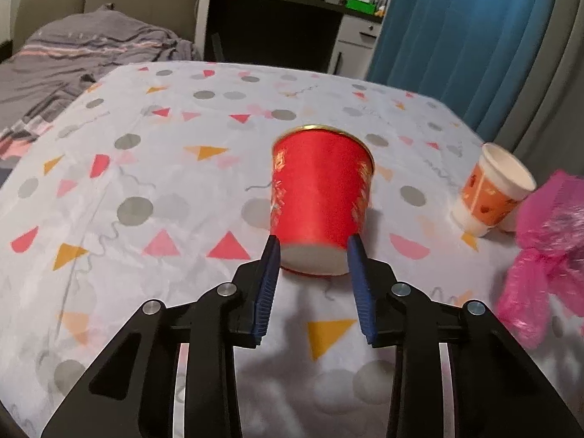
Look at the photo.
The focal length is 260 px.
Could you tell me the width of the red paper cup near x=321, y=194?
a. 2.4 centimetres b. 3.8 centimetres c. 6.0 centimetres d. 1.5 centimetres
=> c.
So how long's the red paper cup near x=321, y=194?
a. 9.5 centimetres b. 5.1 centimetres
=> a.
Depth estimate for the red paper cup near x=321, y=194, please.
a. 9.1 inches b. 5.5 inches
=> b.
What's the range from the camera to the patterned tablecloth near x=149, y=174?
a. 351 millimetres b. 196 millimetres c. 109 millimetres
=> b.
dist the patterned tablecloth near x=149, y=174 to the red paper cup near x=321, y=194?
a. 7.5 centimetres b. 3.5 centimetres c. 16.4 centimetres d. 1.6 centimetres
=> c.
